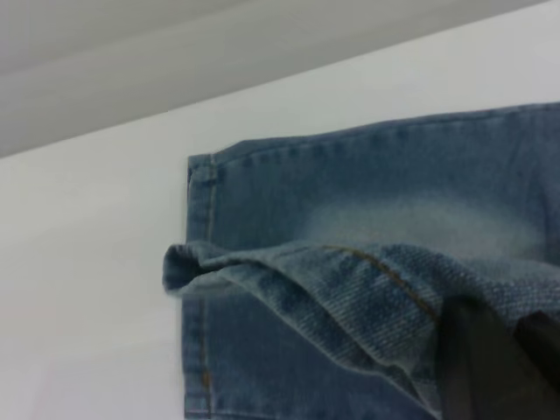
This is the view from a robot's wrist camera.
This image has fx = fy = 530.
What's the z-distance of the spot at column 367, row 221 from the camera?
Its depth is about 0.385 m.
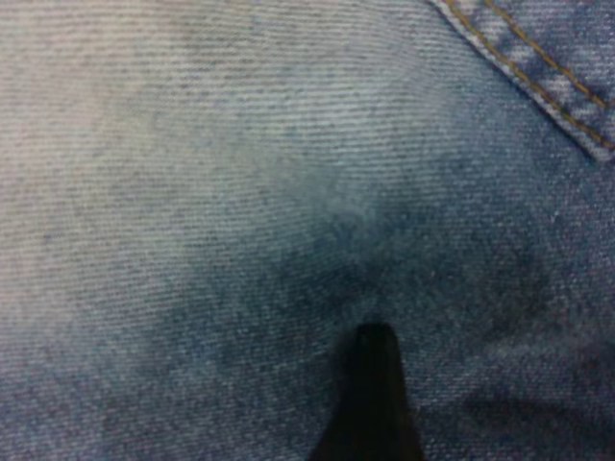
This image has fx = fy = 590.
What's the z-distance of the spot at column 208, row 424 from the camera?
Its depth is about 0.118 m.
